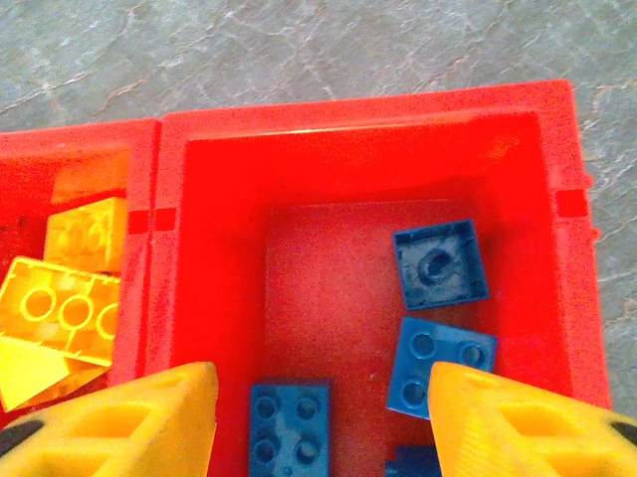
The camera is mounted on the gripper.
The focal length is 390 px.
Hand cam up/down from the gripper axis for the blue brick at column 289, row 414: down
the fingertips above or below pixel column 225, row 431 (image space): above
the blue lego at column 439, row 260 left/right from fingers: right: 4.6cm
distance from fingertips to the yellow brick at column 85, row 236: 13.7cm
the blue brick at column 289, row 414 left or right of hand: left
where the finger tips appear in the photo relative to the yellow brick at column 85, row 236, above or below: below
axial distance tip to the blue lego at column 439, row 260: 6.6cm
